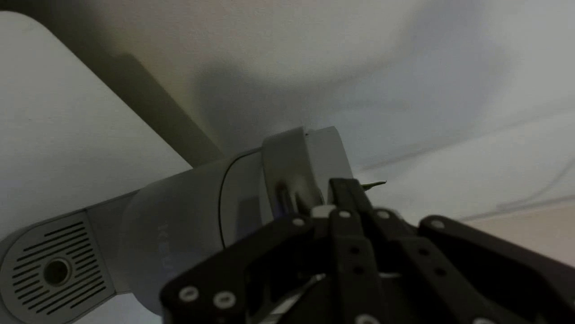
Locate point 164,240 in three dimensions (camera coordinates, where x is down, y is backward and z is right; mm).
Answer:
(54, -227, -85)

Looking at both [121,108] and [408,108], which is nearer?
[121,108]

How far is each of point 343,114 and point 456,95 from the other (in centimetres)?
24.0

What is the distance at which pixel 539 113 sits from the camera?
2.343 ft

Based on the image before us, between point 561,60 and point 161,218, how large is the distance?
0.756 m

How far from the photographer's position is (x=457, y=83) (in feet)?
2.224

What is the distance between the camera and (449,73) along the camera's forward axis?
0.665 metres

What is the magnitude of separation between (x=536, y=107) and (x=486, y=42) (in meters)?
0.215

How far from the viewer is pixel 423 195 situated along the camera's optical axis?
0.954m

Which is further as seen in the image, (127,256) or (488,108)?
(488,108)

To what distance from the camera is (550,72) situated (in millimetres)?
642

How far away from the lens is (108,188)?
0.435 meters

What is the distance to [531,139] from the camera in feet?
2.520

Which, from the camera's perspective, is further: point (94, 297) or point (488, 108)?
point (488, 108)

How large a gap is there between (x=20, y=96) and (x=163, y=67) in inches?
13.60

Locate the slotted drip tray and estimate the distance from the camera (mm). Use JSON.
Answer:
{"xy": [78, 270], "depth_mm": 353}

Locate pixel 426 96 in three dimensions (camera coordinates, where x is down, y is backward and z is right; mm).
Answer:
(-143, -708, 298)

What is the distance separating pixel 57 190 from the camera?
37.9 cm
